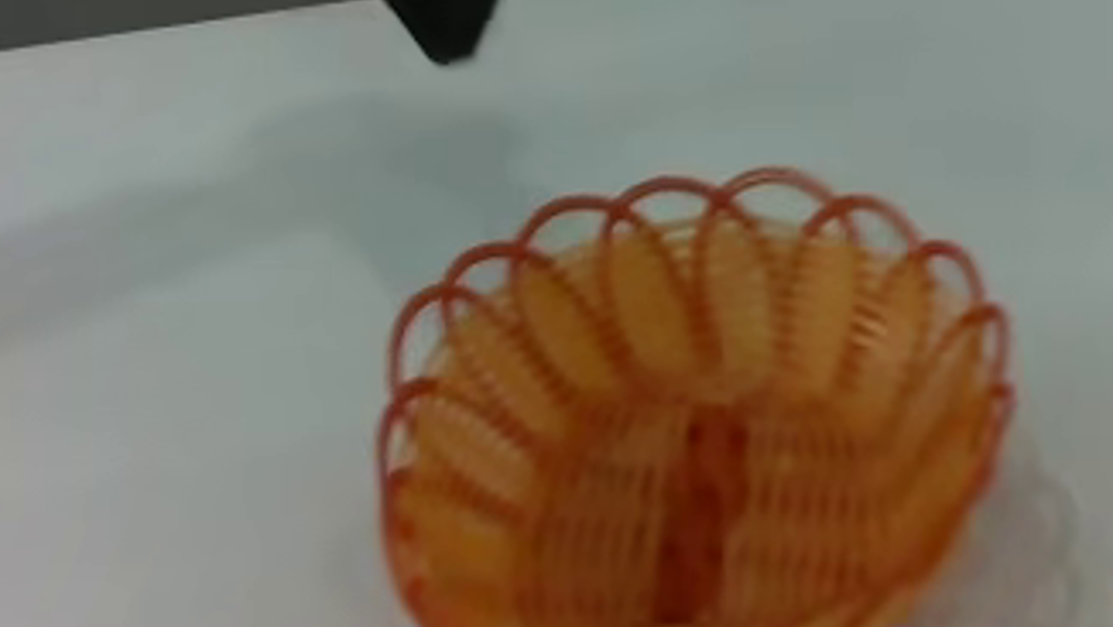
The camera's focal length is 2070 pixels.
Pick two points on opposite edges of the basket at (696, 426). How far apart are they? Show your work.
Actual size ≈ 13.8 cm
Edge pixels: (383, 482), (1001, 438)
Apparent size = √((1001 - 383)² + (482 - 438)²) = 620 px
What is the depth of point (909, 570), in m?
0.43
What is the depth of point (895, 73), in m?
0.73
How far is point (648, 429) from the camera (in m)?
0.53
